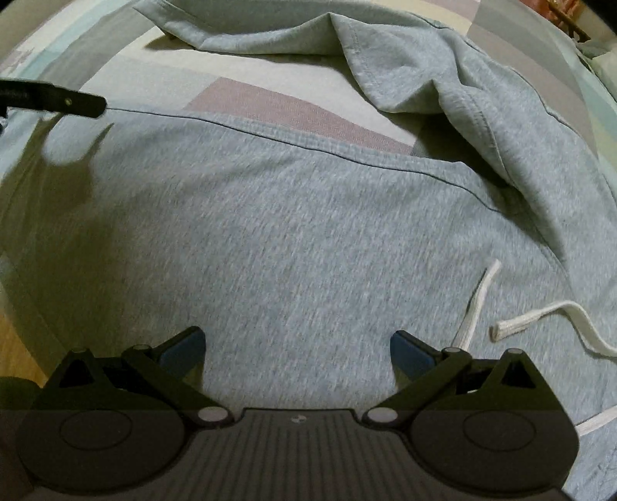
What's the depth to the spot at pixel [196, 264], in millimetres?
It's about 148 mm away.
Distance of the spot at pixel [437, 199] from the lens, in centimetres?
The spot at pixel [437, 199] sits about 15.9 cm away.
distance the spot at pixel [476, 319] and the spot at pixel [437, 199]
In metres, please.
It's about 0.075 m.
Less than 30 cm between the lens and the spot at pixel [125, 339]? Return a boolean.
true
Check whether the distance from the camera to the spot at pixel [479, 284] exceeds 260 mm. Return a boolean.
false
